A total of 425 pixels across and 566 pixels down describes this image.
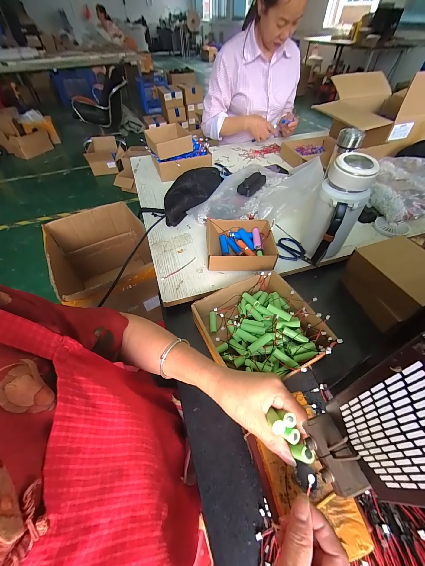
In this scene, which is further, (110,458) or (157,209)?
(157,209)

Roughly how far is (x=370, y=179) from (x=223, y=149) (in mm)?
874

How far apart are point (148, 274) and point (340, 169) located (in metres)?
0.509

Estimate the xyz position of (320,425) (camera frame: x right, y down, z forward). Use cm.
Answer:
(9.7, 12.8, 20.4)

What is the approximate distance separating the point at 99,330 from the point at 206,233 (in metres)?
0.418

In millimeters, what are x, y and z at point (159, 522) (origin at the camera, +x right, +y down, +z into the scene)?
(-51, 230, 217)

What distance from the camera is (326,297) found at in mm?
607

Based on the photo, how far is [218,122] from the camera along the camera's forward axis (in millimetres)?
1057

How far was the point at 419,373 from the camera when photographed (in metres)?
0.108

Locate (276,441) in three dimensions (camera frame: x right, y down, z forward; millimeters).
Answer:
(69, 172, 245)

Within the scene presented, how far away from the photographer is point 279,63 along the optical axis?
94.3 centimetres

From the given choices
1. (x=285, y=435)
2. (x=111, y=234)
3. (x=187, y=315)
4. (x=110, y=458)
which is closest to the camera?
(x=110, y=458)

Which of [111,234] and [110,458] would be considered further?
[111,234]

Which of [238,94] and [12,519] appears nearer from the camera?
[12,519]

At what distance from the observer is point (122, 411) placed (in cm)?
24.0

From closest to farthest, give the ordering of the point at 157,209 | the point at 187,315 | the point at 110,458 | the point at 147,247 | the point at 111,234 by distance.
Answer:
the point at 110,458, the point at 187,315, the point at 157,209, the point at 111,234, the point at 147,247

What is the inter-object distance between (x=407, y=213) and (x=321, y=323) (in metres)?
0.497

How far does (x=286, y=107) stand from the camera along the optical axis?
112.9 cm

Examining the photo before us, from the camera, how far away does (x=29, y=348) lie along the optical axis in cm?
20.8

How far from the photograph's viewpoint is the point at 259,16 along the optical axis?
31.51 inches

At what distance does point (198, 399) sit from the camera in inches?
16.04

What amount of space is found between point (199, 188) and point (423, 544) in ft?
2.428

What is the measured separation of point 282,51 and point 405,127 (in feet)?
1.824
